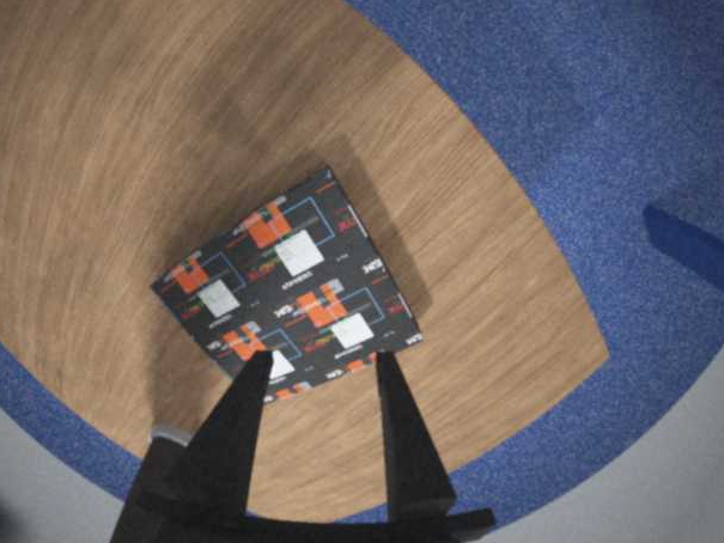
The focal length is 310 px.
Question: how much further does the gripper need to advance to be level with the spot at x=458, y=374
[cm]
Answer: 15.4 centimeters

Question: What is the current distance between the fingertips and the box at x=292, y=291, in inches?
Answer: 5.0 inches

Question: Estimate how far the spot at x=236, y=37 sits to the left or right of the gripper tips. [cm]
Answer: 7.8 centimeters to the left

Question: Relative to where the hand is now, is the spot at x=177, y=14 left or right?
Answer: left

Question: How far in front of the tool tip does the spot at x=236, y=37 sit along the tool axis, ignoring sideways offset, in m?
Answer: 0.146 meters

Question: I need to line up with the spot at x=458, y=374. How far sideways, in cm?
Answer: 14.2 centimeters to the right

